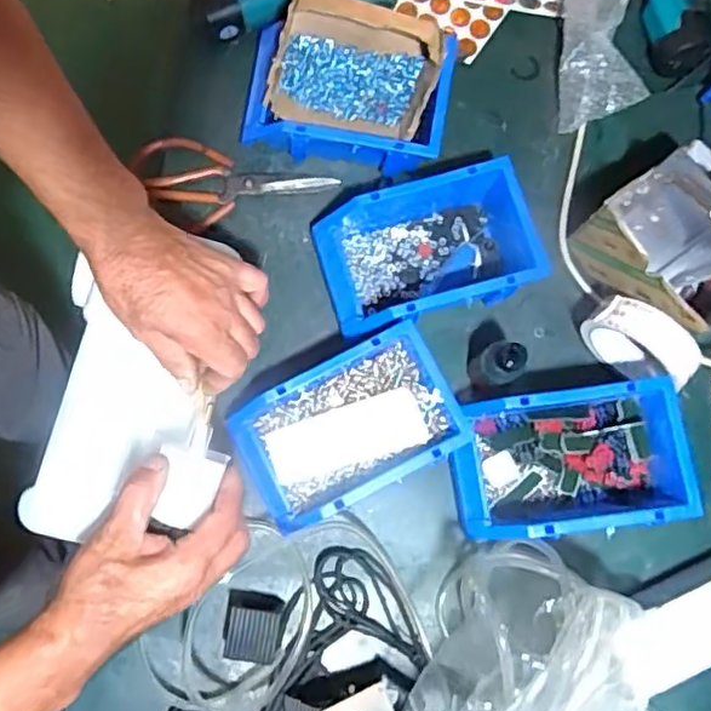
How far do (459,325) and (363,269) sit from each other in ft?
0.349

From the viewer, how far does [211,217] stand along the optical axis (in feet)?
2.177

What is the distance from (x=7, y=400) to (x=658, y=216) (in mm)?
720

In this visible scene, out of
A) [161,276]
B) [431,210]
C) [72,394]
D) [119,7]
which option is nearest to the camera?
[161,276]

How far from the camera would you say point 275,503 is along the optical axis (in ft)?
1.941

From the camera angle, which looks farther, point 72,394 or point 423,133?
point 423,133

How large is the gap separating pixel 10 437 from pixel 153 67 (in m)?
0.957

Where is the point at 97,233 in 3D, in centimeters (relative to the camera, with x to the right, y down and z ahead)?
(-16.8, -8.0, 43.3)

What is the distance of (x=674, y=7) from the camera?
0.706m

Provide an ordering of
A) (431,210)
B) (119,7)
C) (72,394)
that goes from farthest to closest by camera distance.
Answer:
(119,7), (431,210), (72,394)

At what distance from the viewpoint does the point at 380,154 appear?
25.27 inches

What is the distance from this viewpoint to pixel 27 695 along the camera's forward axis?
389 millimetres

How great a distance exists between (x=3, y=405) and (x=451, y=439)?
0.543 meters

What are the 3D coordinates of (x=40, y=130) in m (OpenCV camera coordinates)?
(-0.184, -0.131, 0.386)

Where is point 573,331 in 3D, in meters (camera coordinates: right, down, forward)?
(0.204, -0.025, 0.672)

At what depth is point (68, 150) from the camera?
399mm

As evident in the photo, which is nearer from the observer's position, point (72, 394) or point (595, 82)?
point (72, 394)

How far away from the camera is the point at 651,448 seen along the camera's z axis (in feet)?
2.004

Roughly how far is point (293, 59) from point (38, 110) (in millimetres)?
296

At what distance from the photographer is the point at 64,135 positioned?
1.295ft

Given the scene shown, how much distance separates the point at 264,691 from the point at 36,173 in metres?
0.452

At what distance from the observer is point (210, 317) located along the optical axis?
0.468m

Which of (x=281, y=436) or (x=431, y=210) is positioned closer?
(x=281, y=436)
